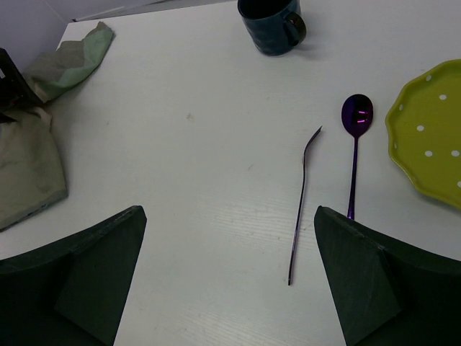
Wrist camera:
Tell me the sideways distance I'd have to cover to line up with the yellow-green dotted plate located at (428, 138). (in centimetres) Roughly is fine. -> About 24 cm to the right.
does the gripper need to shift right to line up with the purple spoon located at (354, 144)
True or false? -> true
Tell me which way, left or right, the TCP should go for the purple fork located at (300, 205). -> The answer is right.
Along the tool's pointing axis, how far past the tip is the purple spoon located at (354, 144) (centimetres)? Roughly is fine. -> Approximately 19 cm.
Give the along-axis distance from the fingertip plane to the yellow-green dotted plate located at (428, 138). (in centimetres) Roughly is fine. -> Still 17 cm.
